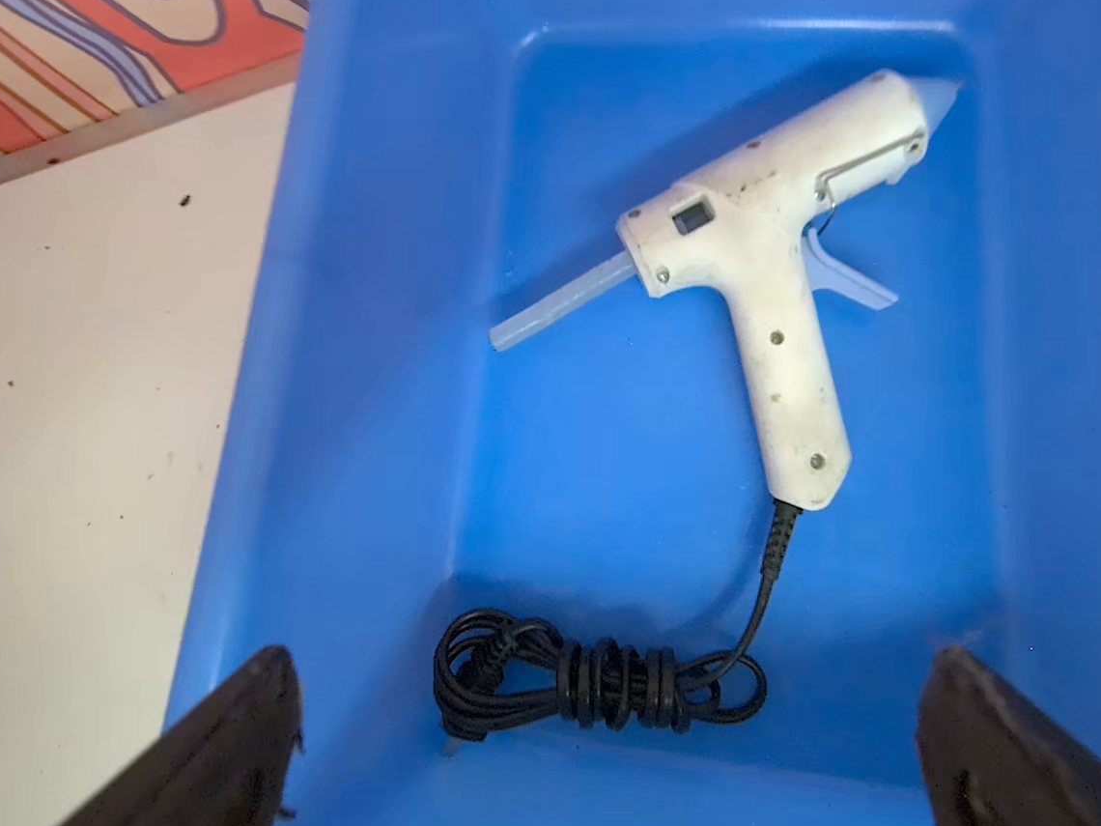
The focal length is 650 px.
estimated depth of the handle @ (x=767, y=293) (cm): 28
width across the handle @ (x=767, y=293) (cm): 3
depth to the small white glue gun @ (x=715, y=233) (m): 0.28
